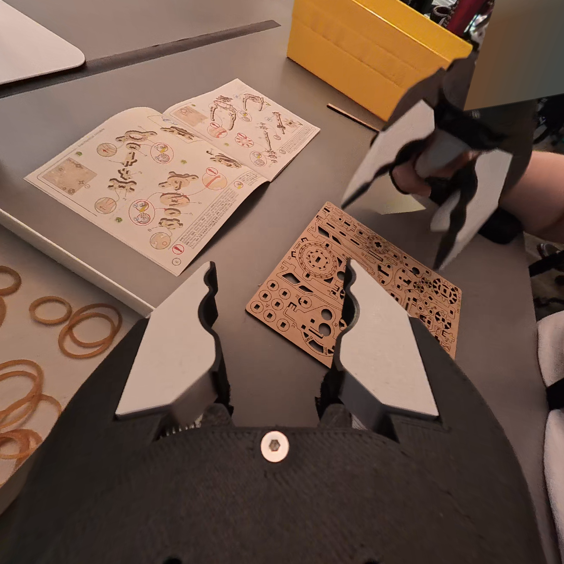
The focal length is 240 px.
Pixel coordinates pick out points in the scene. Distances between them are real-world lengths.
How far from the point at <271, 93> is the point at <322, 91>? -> As the crow flies, the point at <322, 91> to the point at <271, 93> is 111 millimeters.
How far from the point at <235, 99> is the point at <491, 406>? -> As the crow flies, the point at <491, 406> to the point at <235, 99> is 442 millimeters.
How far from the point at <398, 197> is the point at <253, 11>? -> As the crow flies, the point at <253, 11> to the point at <398, 197> is 531 millimeters.
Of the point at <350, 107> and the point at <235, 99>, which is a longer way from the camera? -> Measured from the camera, the farther of the point at <350, 107> and the point at <235, 99> is the point at <350, 107>.
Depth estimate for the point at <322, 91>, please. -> Measured from the camera, the point at <322, 91> is 407 millimeters away.
